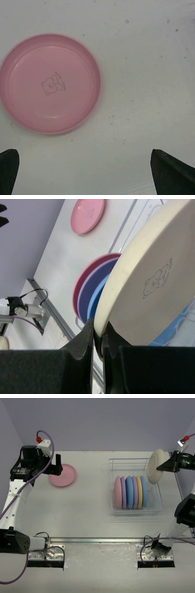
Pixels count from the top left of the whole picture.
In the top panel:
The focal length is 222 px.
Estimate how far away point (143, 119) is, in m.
0.437
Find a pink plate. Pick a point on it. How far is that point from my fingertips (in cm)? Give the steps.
Where the fingertips would meet: at (83, 153), depth ≈ 14.9 cm
Pink plate: at (49, 83), depth ≈ 43.4 cm
Ahead = object depth - fingertip depth = 43.4 - 14.9 = 28.5 cm
Right of the fingertips ≈ -8.0 cm
Down from the fingertips ≈ -10.7 cm
Straight-line distance = sqrt(ahead^2 + right^2 + down^2) = sqrt(28.5^2 + (-8.0)^2 + (-10.7)^2) = 31.5 cm
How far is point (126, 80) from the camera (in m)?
0.444
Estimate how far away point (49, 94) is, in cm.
43.1
